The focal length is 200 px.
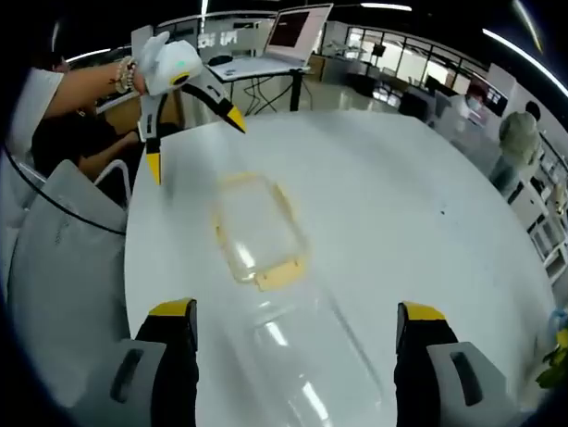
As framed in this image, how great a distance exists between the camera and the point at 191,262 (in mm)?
236

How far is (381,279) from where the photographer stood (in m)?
0.235

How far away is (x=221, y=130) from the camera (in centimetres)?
47.1

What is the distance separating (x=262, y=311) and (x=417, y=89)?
472.0 centimetres

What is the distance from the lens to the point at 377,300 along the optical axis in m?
0.215

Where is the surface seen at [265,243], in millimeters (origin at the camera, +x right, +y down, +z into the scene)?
(-26, 40, 263)

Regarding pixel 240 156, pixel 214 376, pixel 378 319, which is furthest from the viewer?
pixel 240 156

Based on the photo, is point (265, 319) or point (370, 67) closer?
point (265, 319)

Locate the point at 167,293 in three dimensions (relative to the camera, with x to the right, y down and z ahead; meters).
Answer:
(-0.150, 0.100, 0.205)

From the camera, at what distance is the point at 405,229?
29.5 cm

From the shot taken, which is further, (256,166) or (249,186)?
(256,166)

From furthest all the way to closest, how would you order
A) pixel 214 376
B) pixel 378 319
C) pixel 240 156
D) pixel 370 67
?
1. pixel 370 67
2. pixel 240 156
3. pixel 378 319
4. pixel 214 376

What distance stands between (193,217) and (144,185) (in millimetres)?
163

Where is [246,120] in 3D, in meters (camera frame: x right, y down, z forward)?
(-0.110, -0.266, 0.514)

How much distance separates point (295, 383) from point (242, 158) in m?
0.387

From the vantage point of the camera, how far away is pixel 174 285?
21.2 cm

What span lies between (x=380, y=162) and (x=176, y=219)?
449 millimetres

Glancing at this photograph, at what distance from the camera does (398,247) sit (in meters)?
0.269

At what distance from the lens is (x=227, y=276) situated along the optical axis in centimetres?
22.9

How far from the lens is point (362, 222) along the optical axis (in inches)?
11.72

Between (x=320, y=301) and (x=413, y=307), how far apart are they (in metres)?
0.147

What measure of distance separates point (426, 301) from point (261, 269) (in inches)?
9.68

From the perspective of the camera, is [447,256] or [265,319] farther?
[447,256]
